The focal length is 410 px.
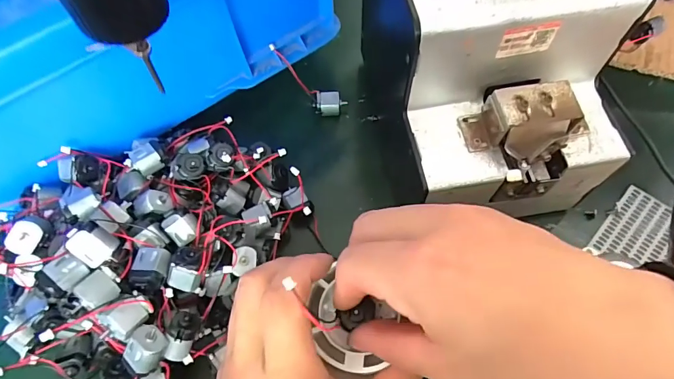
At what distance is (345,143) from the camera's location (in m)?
0.36

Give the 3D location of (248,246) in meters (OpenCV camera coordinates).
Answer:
(-0.057, 0.037, 0.265)

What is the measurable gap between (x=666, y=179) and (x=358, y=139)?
9.19 inches

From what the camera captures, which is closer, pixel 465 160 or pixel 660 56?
pixel 465 160

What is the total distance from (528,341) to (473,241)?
35mm

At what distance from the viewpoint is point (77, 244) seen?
21.9 centimetres

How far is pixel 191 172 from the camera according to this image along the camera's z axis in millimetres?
274

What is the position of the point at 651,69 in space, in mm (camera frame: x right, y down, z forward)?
(274, -105, 360)

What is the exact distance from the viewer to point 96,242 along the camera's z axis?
0.725ft

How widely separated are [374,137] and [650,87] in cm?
25.0

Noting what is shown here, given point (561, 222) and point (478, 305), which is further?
point (561, 222)

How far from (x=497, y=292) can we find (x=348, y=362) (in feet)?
0.28

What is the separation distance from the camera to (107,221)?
0.793 ft

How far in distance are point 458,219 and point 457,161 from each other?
105 mm

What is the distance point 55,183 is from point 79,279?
98 mm

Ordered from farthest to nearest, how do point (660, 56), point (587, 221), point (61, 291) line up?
point (660, 56) > point (587, 221) > point (61, 291)

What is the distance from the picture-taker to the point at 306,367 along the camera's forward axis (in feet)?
0.54

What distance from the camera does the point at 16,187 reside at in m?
0.27

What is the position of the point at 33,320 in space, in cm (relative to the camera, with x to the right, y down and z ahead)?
(-17.3, 7.5, 23.6)

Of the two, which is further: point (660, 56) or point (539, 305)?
point (660, 56)

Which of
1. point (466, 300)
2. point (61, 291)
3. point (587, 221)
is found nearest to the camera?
point (466, 300)

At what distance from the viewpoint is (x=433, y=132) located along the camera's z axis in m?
0.25

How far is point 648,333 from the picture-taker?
12.6 centimetres
